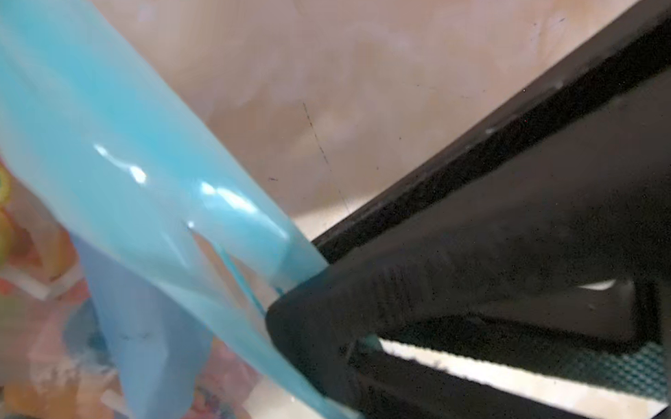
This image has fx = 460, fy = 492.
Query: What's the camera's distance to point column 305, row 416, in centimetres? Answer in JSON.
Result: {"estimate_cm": 13.4}
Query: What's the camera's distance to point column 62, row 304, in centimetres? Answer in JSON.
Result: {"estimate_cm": 10.9}
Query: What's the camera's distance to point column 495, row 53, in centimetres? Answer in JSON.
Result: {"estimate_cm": 13.4}
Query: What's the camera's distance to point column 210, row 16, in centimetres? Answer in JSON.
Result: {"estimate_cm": 11.0}
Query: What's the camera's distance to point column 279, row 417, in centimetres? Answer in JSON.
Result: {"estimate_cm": 13.2}
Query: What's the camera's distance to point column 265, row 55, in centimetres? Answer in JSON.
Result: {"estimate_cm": 11.5}
